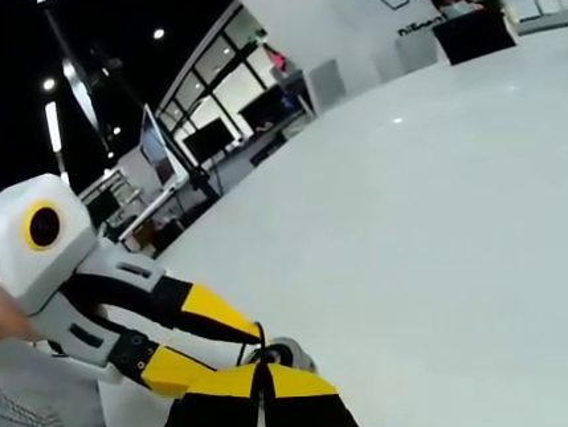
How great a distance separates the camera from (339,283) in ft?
0.645

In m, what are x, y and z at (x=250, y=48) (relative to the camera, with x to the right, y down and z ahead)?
(-0.384, -2.122, 3.139)

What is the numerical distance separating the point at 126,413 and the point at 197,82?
4494 mm

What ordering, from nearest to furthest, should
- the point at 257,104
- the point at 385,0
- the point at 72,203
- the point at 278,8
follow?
the point at 72,203 → the point at 385,0 → the point at 278,8 → the point at 257,104

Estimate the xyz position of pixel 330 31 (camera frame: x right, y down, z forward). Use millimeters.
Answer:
(434, -1594, 2063)

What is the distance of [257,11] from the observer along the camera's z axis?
7.249ft

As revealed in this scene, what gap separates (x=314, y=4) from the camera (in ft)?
6.403

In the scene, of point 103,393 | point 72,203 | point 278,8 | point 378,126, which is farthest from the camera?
point 278,8

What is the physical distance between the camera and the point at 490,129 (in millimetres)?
242

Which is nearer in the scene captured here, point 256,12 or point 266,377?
point 266,377

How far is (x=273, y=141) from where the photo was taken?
7.533 feet

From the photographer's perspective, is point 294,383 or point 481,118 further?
point 481,118

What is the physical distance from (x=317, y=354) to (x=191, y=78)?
15.025 feet

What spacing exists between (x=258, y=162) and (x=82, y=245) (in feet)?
7.070

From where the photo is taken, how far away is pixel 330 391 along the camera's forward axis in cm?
8.0

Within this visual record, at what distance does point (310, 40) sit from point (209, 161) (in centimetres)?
152.3

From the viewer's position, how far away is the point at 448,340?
0.355 ft

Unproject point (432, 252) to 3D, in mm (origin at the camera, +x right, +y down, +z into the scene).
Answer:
(98, 25, 165)

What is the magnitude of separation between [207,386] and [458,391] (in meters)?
0.101

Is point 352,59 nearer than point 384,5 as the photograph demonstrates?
No

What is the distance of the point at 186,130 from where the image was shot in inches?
179.66

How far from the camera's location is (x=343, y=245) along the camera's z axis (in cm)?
23.6

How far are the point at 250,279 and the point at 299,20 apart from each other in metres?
2.592
